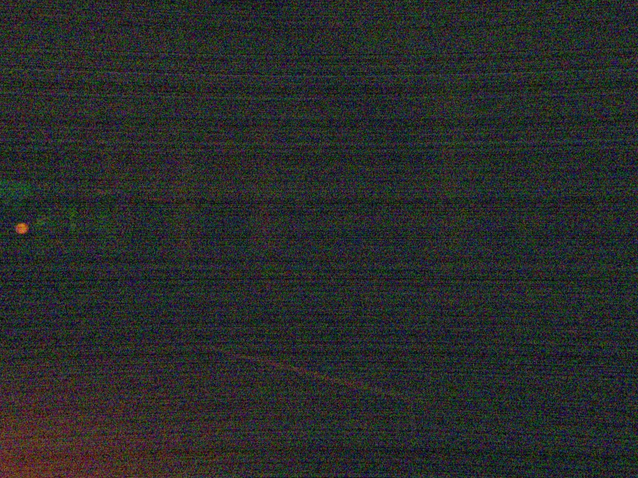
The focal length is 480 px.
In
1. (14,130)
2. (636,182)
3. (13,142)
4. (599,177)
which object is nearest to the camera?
(14,130)

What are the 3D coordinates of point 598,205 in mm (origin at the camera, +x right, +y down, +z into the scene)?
(17915, -2112, 30737)

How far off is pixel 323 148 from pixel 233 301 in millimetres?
10503

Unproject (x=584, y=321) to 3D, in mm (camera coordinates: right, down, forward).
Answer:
(4656, 1400, 8419)

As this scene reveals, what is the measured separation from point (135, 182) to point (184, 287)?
811cm

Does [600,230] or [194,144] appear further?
[600,230]

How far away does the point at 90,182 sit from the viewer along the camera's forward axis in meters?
25.3

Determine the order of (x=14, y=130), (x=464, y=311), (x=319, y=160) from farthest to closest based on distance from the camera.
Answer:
(x=319, y=160), (x=14, y=130), (x=464, y=311)

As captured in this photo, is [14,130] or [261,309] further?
[14,130]

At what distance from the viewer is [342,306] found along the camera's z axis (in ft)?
35.3

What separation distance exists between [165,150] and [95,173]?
620cm

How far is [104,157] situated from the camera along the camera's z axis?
20.6 metres

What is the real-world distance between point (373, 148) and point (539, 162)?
846 cm

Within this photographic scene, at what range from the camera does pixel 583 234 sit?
95.2ft

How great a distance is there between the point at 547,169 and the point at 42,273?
26.5 meters

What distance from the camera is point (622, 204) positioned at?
29.9m

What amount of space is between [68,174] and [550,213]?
96.6 feet

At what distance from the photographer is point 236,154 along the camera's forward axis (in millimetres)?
21117

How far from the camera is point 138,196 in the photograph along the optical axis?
22.0 m

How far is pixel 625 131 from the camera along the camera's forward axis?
17.8m

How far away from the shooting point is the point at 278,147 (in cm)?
1492

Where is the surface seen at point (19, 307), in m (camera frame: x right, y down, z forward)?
(-7.14, 1.59, 11.63)

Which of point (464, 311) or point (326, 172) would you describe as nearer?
point (464, 311)
